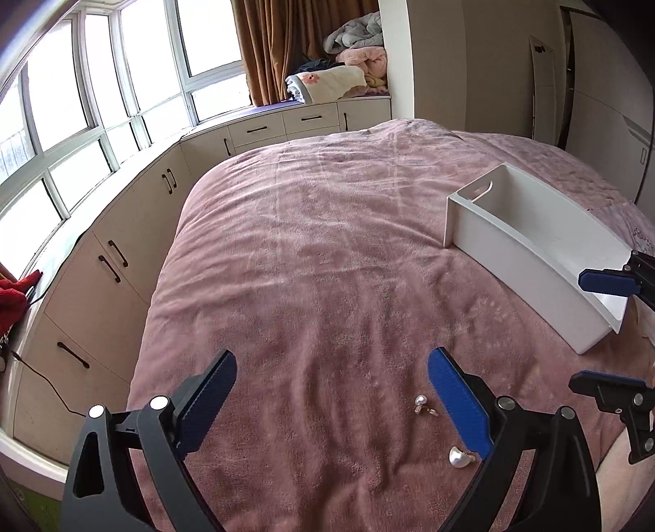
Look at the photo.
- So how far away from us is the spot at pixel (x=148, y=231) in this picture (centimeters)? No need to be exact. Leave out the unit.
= 91
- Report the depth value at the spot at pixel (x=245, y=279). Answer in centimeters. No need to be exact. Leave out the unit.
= 35
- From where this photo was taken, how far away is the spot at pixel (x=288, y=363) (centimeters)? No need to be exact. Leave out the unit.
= 27
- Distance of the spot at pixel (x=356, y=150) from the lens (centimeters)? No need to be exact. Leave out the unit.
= 61
